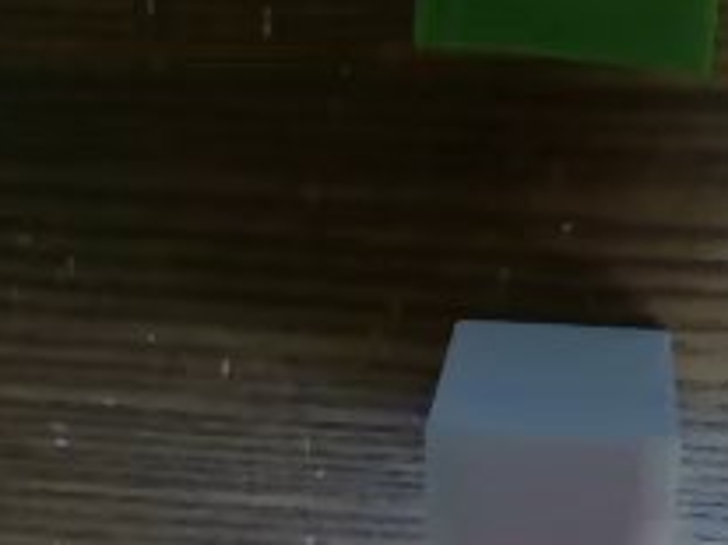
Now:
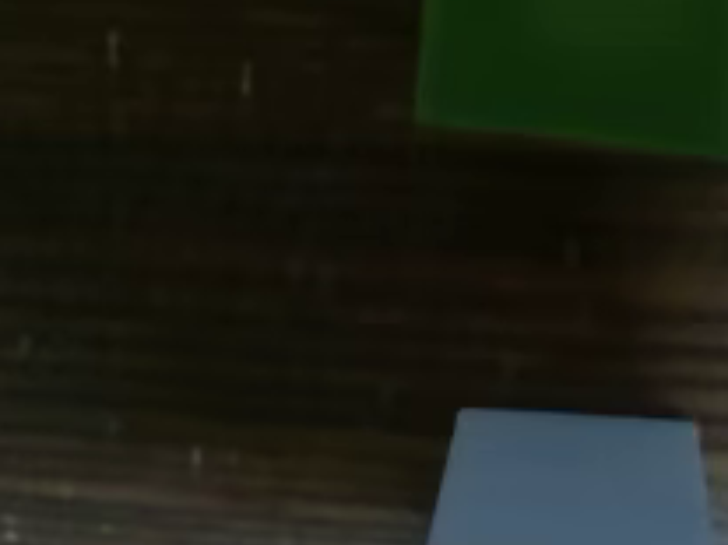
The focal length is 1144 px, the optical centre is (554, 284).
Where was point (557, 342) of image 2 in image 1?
[546, 258]
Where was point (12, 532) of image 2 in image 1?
[61, 438]
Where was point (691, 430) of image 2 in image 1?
[664, 339]
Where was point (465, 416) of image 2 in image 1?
[462, 328]
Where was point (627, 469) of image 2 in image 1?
[608, 366]
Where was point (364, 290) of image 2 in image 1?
[373, 212]
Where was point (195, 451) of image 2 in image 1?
[224, 362]
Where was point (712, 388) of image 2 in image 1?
[685, 297]
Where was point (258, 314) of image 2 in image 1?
[279, 235]
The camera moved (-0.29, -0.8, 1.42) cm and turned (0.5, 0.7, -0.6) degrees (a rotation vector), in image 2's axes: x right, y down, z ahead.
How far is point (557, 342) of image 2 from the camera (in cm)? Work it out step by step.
Same point in image 1: (546, 258)
Lens distortion: small
Corrected for the turn = (546, 258) rotated by (-0.5, -0.7, 0.6) degrees = (532, 268)
Disparity in y = 268 − 342 = -74 px
Pixels from centre = 268 − 284 = -16 px
Depth = (focal length × move down − pixels from centre × move ahead) ÷ disparity = (1144 × (-0.8) − (-16) × 1.42) ÷ (-74) = (-915.2 − (-22.72)) ÷ (-74) = -892.48 ÷ (-74) = 12.1 cm
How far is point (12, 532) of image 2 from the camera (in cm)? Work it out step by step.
Same point in image 1: (61, 438)
Lens distortion: small
Corrected for the turn = (61, 438) rotated by (-0.5, -0.7, 0.6) degrees = (42, 444)
Disparity in y = 444 − 532 = -88 px
Pixels from centre = 444 − 284 = 160 px
Depth = (focal length × move down − pixels from centre × move ahead) ÷ disparity = (1144 × (-0.8) − 160 × 1.42) ÷ (-88) = (-915.2 − 227.2) ÷ (-88) = -1142.4 ÷ (-88) = 13.0 cm
